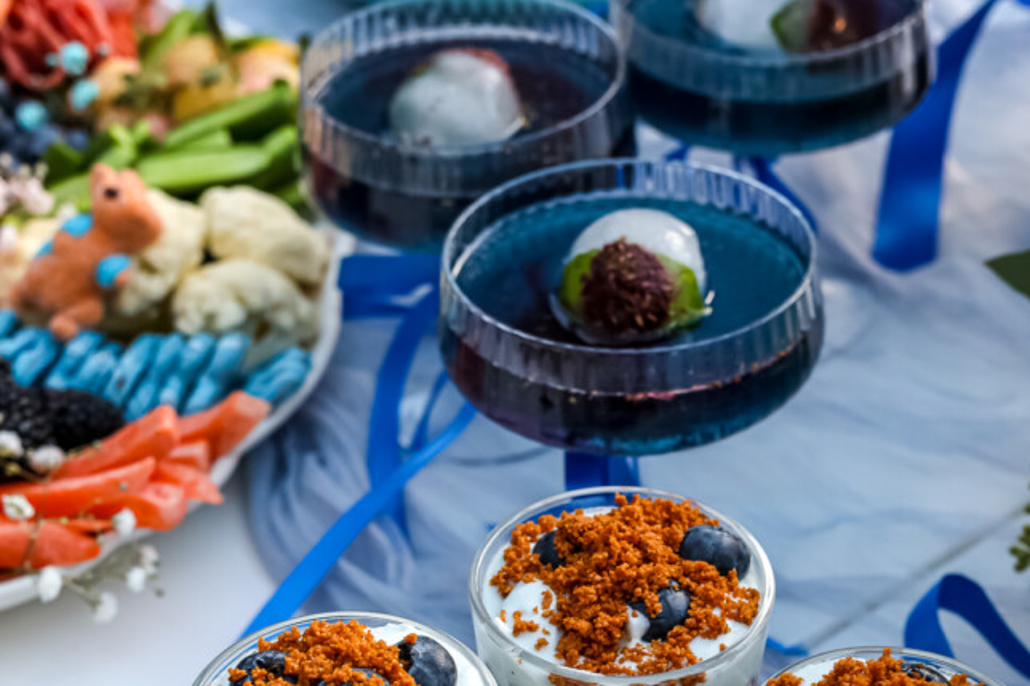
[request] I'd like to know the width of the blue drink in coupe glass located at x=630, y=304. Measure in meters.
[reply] Something like 0.102 m.
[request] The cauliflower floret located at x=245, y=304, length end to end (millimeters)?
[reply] 46 mm or so.
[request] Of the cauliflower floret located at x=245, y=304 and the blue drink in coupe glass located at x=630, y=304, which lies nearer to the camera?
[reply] I'd say the blue drink in coupe glass.
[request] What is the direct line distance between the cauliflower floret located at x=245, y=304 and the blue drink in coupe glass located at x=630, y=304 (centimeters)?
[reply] 16.5 cm
